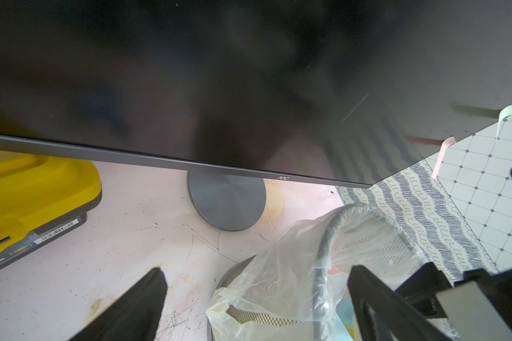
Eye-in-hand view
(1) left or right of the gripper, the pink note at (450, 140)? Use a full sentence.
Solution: From the hand's current position, the pink note at (450, 140) is to the right.
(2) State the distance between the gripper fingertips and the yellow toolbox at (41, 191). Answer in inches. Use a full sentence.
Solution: Distance from the claw tips to the yellow toolbox at (41, 191) is estimated at 7 in.
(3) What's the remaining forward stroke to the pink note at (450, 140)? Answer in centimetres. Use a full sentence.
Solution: In the gripper's forward direction, the gap from the tips to the pink note at (450, 140) measures 27 cm.
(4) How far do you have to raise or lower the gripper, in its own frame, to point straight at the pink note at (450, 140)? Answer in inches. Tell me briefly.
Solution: It's 1 in down.
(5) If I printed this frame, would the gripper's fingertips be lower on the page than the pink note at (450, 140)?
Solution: Yes.
